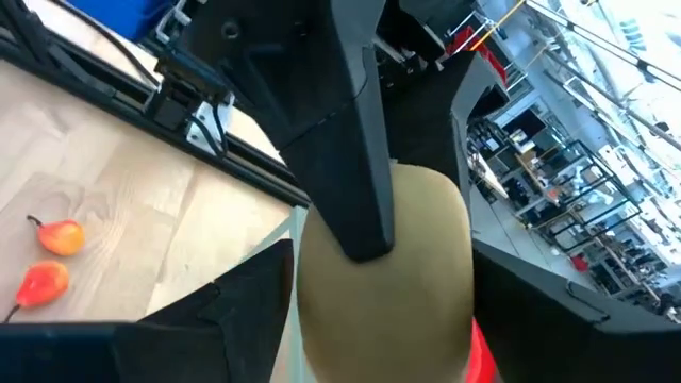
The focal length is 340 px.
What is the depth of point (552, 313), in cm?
6.4
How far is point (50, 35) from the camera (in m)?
0.44
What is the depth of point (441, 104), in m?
0.14
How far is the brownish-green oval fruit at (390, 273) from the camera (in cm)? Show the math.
Actual size ≈ 4.6 cm
Opposite edges: (299, 273), (471, 273)
Size in pixels = 471 - 299 = 172 px
Distance = focal length · actual size / size in pixels = 340 · 4.6 / 172 = 9.1 cm
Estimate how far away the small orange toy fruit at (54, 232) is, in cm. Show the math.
Actual size ≈ 2.6 cm
Opposite edges: (53, 251), (56, 223)
Size in pixels = √((56 - 53)² + (251 - 223)²) = 28 px
Distance = focal length · actual size / size in pixels = 340 · 2.6 / 28 = 31.6 cm
